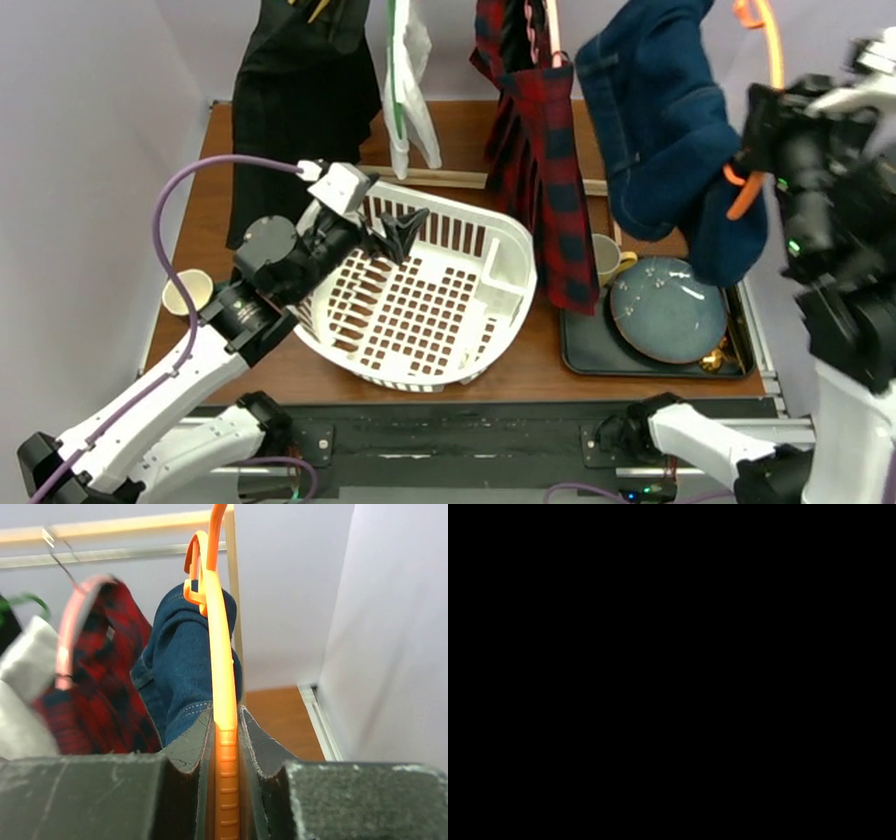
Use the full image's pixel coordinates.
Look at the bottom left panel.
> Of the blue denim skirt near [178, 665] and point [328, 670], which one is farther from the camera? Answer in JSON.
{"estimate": "point [328, 670]"}
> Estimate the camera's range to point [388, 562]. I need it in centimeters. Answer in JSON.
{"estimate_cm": 48.1}
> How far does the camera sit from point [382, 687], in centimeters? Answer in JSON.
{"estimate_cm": 54.4}
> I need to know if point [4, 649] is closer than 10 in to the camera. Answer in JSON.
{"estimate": false}
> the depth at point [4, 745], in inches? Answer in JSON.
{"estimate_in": 16.8}
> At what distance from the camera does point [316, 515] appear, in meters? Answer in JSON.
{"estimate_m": 0.584}
